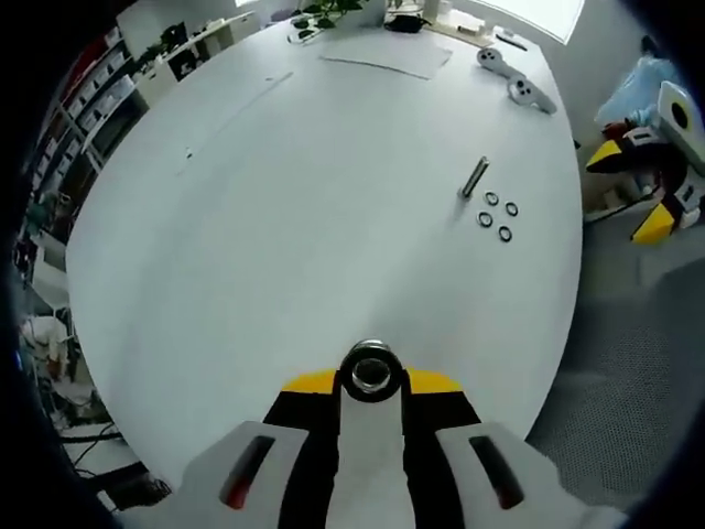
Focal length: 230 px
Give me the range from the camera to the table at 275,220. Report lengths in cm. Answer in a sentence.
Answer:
In camera coordinates, the table at 275,220 has a depth of 23 cm.
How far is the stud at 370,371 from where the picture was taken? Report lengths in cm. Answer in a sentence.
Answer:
From the viewpoint of this photo, the stud at 370,371 is 12 cm away.
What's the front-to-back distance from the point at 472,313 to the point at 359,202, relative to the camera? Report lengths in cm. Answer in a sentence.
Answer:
The difference in camera distance, the point at 359,202 minus the point at 472,313, is 3 cm.
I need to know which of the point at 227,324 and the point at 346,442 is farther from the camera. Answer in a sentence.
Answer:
Between the point at 227,324 and the point at 346,442, the object deeper in the scene is the point at 227,324.
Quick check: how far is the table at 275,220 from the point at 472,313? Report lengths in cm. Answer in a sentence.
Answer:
A straight line from the table at 275,220 to the point at 472,313 would be 21 cm long.
